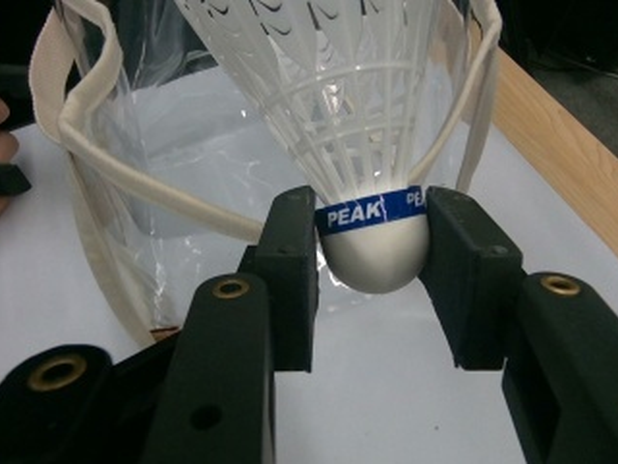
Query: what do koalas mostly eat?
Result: eucalyptus leaves
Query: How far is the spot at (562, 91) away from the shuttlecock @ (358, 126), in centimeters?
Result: 149.1
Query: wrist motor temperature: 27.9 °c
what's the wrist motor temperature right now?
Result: the wrist motor is at 27.9 °c.
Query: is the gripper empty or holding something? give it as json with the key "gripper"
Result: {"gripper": "holding something"}
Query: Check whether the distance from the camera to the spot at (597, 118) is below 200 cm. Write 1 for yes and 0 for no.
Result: 1
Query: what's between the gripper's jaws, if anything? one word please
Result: shuttlecock
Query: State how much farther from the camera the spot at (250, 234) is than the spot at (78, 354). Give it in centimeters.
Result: 5.9
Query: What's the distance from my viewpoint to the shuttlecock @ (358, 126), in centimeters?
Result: 9.6
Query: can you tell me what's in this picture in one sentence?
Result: a dark gripper holds a white shuttlecock by its rounded base, with a blue band reading peak, in front of a clear plastic bag with cream trim on a white surface.
